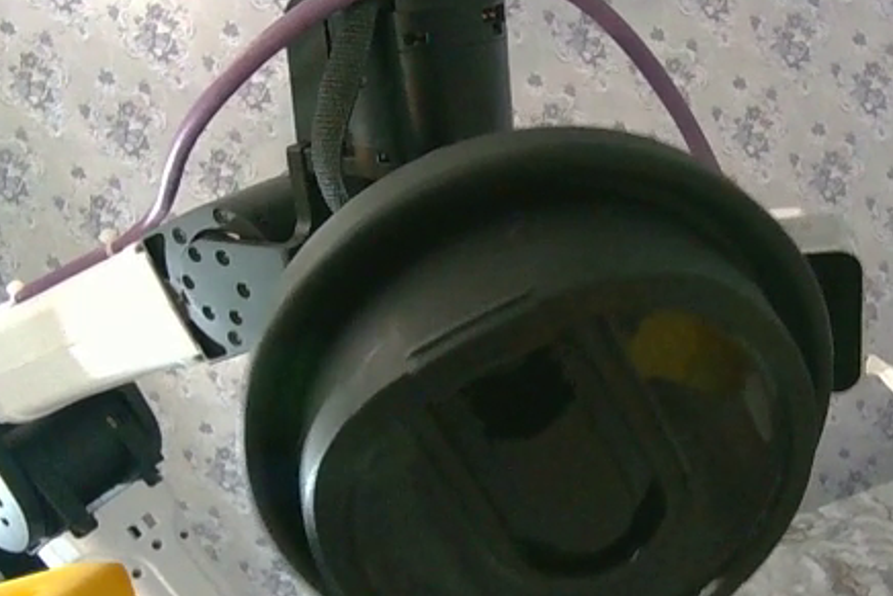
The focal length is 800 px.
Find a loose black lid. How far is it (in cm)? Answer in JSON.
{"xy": [535, 396], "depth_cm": 9.6}
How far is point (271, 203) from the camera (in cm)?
29.1
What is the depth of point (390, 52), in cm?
23.7
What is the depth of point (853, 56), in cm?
72.3
